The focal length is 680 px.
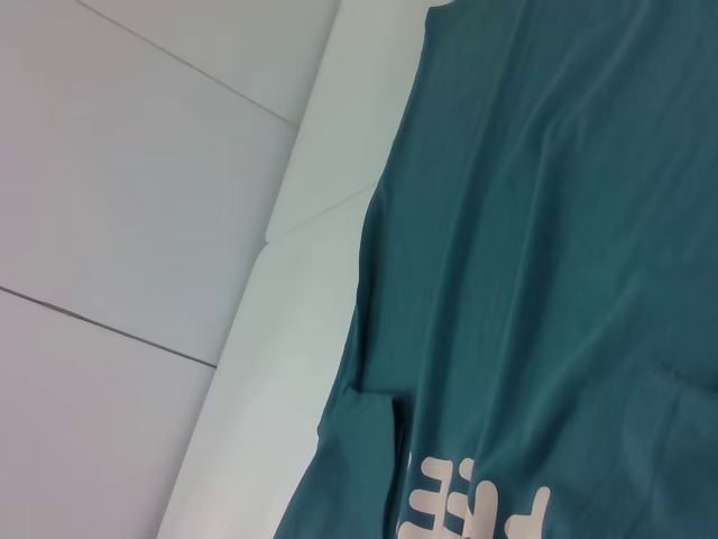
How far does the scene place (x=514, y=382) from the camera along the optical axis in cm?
38.6

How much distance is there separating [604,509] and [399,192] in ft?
1.25

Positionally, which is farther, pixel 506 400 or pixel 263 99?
pixel 263 99

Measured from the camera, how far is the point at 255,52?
3.447ft

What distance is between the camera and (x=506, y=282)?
0.44 metres

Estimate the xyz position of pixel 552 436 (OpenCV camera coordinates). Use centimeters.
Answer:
(9.6, 8.4, 35.2)

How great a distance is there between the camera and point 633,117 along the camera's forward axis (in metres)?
0.40

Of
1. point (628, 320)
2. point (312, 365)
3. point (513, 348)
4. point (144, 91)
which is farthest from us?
point (144, 91)

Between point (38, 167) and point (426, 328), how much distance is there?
62.2 cm

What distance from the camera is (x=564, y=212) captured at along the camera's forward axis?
1.374 feet

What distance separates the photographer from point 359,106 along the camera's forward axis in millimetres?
849

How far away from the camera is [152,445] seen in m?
0.87

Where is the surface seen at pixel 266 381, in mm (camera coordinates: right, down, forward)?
(-108, 119, 743)

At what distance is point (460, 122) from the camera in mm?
586

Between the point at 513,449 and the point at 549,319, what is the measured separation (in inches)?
3.05

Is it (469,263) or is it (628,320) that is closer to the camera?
(628,320)

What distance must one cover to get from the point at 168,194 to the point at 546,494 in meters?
0.74

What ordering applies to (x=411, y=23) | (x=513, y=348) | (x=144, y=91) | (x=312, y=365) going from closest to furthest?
(x=513, y=348)
(x=312, y=365)
(x=411, y=23)
(x=144, y=91)

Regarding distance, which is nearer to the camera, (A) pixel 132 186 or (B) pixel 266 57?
(A) pixel 132 186

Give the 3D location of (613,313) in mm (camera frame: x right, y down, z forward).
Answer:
(128, 21, 353)

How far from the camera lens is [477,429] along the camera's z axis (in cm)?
40.6

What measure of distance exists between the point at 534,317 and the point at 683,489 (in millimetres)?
138

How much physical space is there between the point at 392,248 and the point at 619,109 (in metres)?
0.24
